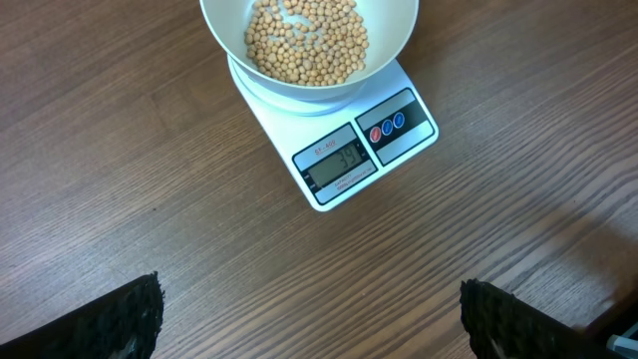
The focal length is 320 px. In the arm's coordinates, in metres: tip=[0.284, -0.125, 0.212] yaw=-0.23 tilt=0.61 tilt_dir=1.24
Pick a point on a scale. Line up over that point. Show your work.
Scale: at (344, 139)
Spot straight below the gripper: (301, 249)
Gap right in the picture ≈ 0.039 m
Gap up in the picture ≈ 0.107 m
Picture right, in the arm's axes = (cos(yaw), sin(yaw)) = (cos(-0.23), sin(-0.23)) = (0.974, -0.228)
Picture up, in the arm's axes = (-sin(yaw), cos(yaw)) = (0.228, 0.974)
Move = gap right · picture right + gap up · picture up = 0.039 · (0.974, -0.228) + 0.107 · (0.228, 0.974) = (0.062, 0.095) m
Goal = tip + move = (0.284, -0.125) + (0.062, 0.095) = (0.346, -0.030) m
Length of the move = √(0.062² + 0.095²) = 0.113 m
Already lined up (within 0.02 m)? 0.113 ≥ 0.02, so no
